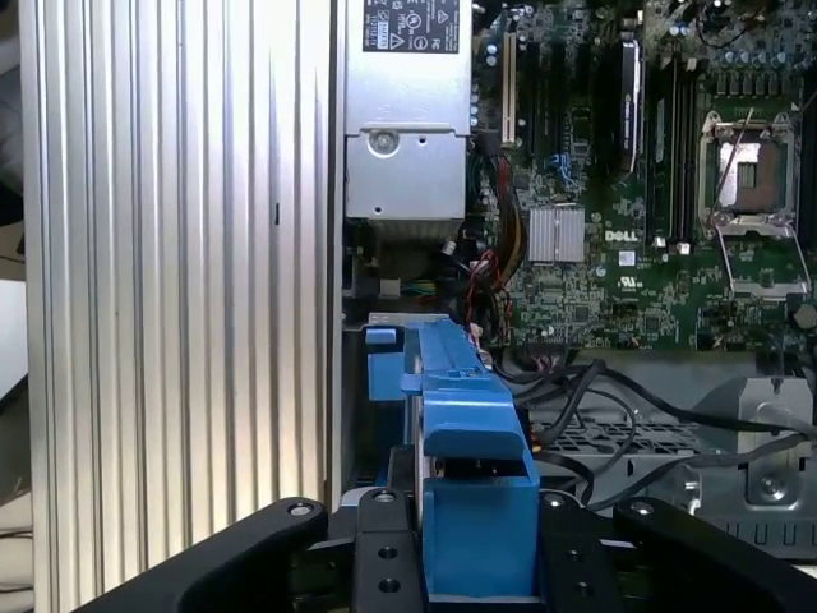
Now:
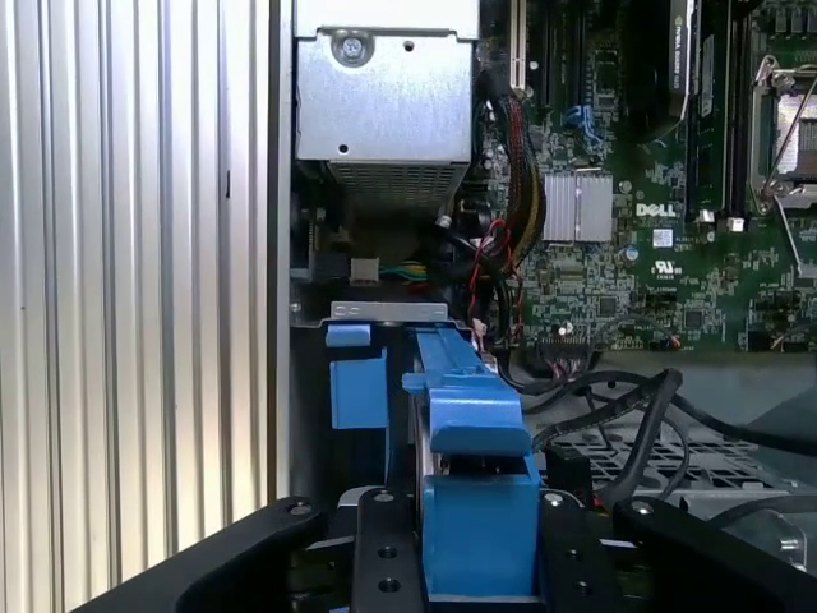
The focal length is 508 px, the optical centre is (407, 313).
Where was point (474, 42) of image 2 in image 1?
[467, 136]
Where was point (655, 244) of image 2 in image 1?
[620, 263]
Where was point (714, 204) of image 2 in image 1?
[664, 233]
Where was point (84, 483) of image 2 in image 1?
[164, 454]
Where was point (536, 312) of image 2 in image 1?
[524, 317]
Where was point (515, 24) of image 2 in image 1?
[506, 90]
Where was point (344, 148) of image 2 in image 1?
[378, 210]
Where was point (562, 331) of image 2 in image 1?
[544, 333]
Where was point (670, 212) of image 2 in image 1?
[633, 238]
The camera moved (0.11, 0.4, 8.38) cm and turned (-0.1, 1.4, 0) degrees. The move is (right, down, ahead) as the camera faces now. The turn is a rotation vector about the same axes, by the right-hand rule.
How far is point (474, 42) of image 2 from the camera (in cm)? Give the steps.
In image 1: (467, 136)
Lens distortion: small
Corrected for the turn = (467, 136) rotated by (0.1, -1.4, 0) degrees = (454, 135)
Parallax in y = 135 − 42 = 93 px
Pixels from centre = 135 − 313 = -178 px
Depth = (focal length × move down − pixels from centre × move ahead) / parallax = (508 × 0.4 − (-178) × 8.38) / 93 = (203.2 − (-1491.64)) / 93 = 1694.84 / 93 = 18.2 cm
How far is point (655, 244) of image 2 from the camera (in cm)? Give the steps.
In image 1: (620, 263)
Lens distortion: small
Corrected for the turn = (620, 263) rotated by (0.1, -1.4, 0) degrees = (606, 263)
Parallax in x = 606 − 655 = -49 px
Pixels from centre = 606 − 407 = 199 px
Depth = (focal length × move right − pixels from centre × move ahead) / parallax = (508 × 0.11 − 199 × 8.38) / (-49) = (55.88 − 1667.62) / (-49) = -1611.74 / (-49) = 32.9 cm
